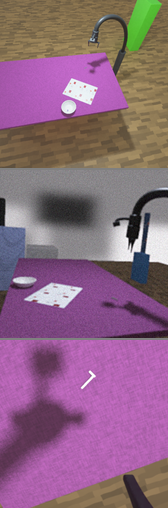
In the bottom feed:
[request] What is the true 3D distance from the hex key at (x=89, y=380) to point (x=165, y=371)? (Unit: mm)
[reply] 151
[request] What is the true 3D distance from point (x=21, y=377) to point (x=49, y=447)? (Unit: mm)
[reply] 159
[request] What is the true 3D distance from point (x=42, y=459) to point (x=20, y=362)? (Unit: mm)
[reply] 212
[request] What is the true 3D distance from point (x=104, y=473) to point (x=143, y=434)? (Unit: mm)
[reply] 126
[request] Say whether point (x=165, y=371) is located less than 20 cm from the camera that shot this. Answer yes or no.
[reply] no
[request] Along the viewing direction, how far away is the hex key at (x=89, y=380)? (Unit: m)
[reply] 0.370
